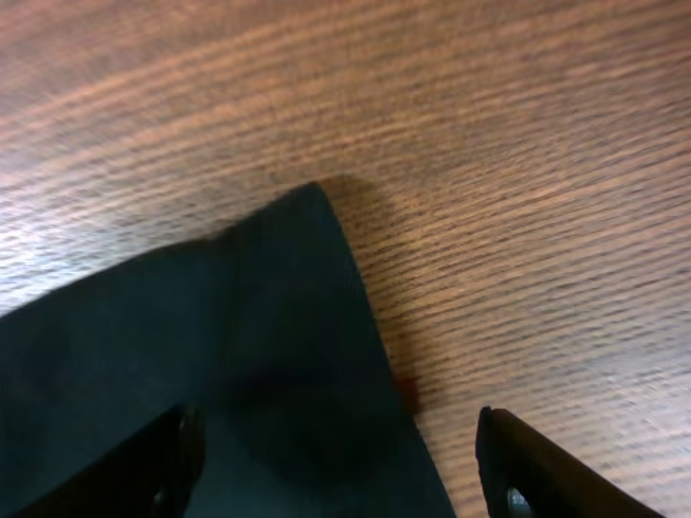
how far is point (347, 354) from point (396, 150) in real life
(in centimetres) Round it. Leave out the unit.

5

Quick one: depth of point (464, 170)? (in centimetres) Round it. Leave out the unit.

10

Say how far point (459, 160) is from point (9, 272). (in centimetres) Round it. Leave out the unit.

11

Find the distance between point (43, 390) and the camera. (in centimetres) Round it. Leave out the unit.

11

camera to point (347, 354) distance pls
(in centimetres) Round it. Leave out the unit.

11

please estimate depth for point (396, 150)
(in centimetres) Round it. Leave out the unit.

10

